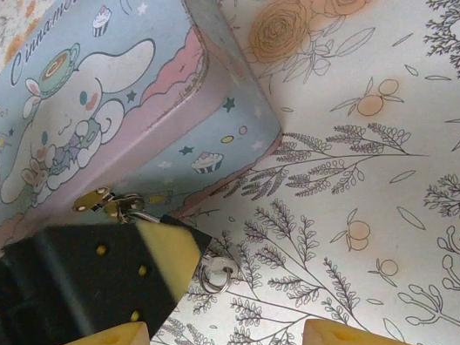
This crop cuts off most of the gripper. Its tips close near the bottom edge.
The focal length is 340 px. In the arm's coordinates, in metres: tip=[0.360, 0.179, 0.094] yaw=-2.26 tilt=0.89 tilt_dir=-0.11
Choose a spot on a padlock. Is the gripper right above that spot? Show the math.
Padlock: at (131, 211)
Where the gripper would land: (321, 322)
Error right in the picture ≈ -0.067 m
Error up in the picture ≈ 0.053 m
Picture right, in the arm's axes = (cos(yaw), sin(yaw)) = (cos(-2.26), sin(-2.26)) = (-0.636, -0.772)
Picture up, in the arm's axes = (-sin(yaw), cos(yaw)) = (0.772, -0.636)
Move = error right · picture right + error up · picture up = -0.067 · (-0.636, -0.772) + 0.053 · (0.772, -0.636) = (0.084, 0.018) m
Target = tip + move = (0.360, 0.179) + (0.084, 0.018) = (0.444, 0.197) m
Distance to move = √(0.084² + 0.018²) = 0.086 m
Lined up (within 0.02 m)? 0.086 ≥ 0.02, so no
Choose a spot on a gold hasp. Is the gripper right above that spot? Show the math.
Gold hasp: at (104, 201)
Where the gripper would land: (321, 322)
Error right in the picture ≈ -0.075 m
Error up in the picture ≈ 0.056 m
Picture right, in the arm's axes = (cos(yaw), sin(yaw)) = (cos(-2.26), sin(-2.26)) = (-0.636, -0.772)
Picture up, in the arm's axes = (-sin(yaw), cos(yaw)) = (0.772, -0.636)
Move = error right · picture right + error up · picture up = -0.075 · (-0.636, -0.772) + 0.056 · (0.772, -0.636) = (0.091, 0.022) m
Target = tip + move = (0.360, 0.179) + (0.091, 0.022) = (0.451, 0.201) m
Distance to move = √(0.091² + 0.022²) = 0.094 m
Lined up (within 0.02 m)? 0.094 ≥ 0.02, so no
